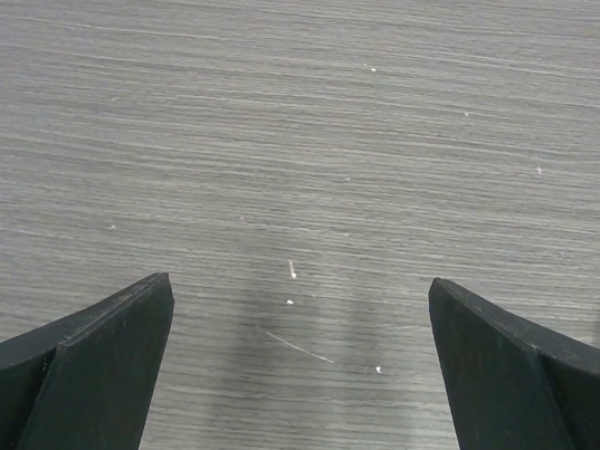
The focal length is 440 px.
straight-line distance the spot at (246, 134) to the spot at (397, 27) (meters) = 0.13
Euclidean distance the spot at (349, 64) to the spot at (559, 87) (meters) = 0.14
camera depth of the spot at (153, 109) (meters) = 0.27
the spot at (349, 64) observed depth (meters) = 0.29
